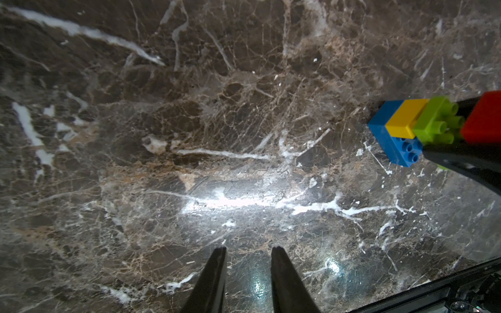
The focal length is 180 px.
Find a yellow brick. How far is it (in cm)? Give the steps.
Location: (400, 124)
Endpoints: (398, 136), (412, 99)
Size in pixels = √((412 - 398)² + (136 - 99)²) = 40 px
Physical size ≈ 3.4 cm
Depth = focal length · physical size / size in pixels = 180 · 3.4 / 40 = 15.3 cm
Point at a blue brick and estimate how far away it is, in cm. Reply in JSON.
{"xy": [402, 150], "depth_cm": 17.9}
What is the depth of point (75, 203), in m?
0.128
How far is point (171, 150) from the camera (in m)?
0.139
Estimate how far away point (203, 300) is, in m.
0.061
